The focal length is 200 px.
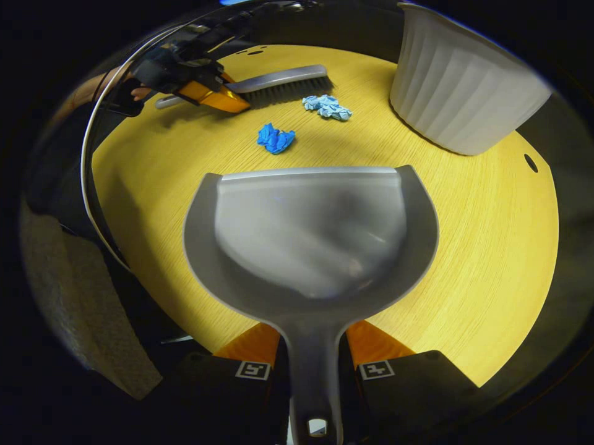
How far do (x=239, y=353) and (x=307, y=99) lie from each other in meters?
0.333

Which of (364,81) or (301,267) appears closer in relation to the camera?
(301,267)

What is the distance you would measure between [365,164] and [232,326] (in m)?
0.260

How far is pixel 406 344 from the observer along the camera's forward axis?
0.490 ft

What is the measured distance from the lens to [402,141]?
0.219 m

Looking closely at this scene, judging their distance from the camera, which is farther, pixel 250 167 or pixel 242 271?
pixel 250 167

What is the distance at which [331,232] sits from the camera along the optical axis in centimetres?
17.2

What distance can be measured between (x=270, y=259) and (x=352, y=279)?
7.4cm

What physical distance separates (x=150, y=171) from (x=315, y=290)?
339 millimetres

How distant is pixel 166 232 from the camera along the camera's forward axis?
0.225 metres

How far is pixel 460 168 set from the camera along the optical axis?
197mm

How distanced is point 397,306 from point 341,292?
0.072 m

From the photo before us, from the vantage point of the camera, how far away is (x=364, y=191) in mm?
174

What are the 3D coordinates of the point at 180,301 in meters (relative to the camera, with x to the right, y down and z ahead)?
(-0.145, 0.109, 0.195)

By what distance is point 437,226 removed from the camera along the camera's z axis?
123 mm

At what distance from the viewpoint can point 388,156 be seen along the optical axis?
215 mm

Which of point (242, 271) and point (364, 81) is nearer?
point (242, 271)

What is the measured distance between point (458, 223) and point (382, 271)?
0.132 m

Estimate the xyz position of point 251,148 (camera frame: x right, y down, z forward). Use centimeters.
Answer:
(-6.2, -11.2, 24.3)

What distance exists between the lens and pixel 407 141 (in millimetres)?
218

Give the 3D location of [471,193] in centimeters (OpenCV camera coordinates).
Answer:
(23.2, -4.7, 18.5)
